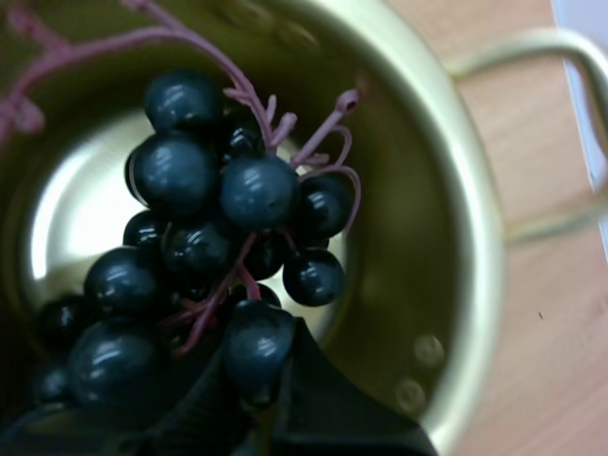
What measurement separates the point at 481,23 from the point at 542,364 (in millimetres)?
182

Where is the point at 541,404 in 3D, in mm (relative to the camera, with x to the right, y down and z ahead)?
(133, 97, 206)

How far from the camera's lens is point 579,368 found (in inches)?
8.28

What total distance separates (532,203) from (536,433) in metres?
0.131

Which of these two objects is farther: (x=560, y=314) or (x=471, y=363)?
(x=560, y=314)

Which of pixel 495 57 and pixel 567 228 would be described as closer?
pixel 495 57

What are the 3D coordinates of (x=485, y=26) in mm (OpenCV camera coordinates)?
(85, -97, 172)

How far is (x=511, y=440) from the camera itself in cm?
20.3

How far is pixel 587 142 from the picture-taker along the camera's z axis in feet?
0.638

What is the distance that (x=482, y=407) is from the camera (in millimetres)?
195

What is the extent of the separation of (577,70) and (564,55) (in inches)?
0.43

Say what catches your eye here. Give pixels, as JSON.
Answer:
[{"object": "pot", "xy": [466, 248]}]

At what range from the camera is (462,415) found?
4.12 inches

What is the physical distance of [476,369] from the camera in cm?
10.4

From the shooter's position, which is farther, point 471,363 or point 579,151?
point 579,151

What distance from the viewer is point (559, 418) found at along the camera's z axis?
0.210m

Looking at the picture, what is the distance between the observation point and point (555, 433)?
211mm

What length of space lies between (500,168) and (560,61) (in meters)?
0.064
